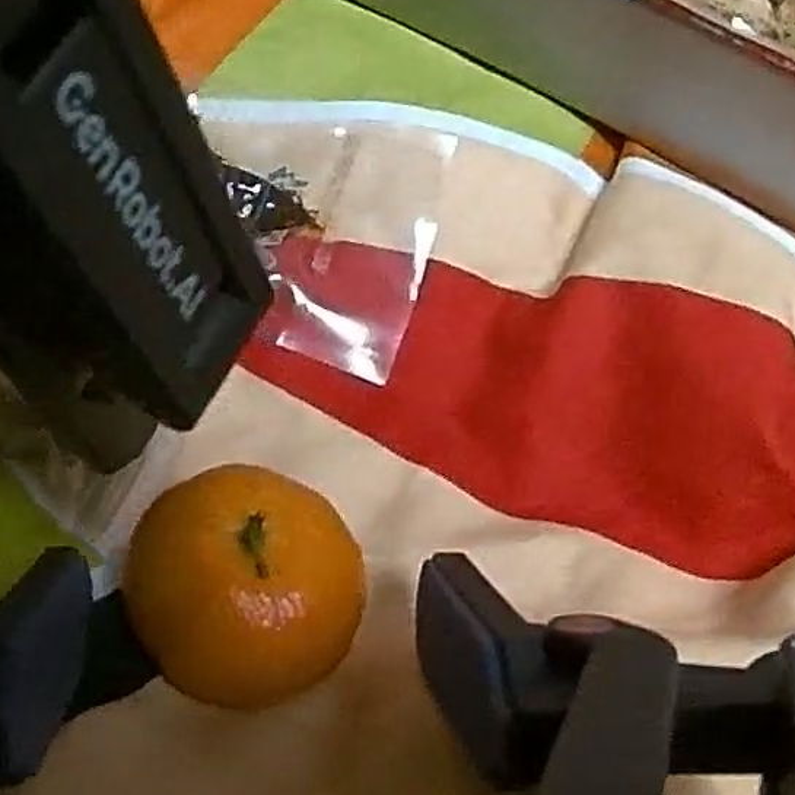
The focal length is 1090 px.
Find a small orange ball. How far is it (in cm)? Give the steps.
Location: (241, 574)
Opposite edges: (179, 483), (309, 688)
Apparent size = sqrt((309 - 179)^2 + (688 - 483)^2) = 243 px
True size ≈ 3.5 cm
Depth = focal length * true size / apparent size = 1090 * 3.5 / 243 = 15.7 cm
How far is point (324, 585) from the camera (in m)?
0.149
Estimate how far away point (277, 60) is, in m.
0.238
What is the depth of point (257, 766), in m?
0.142
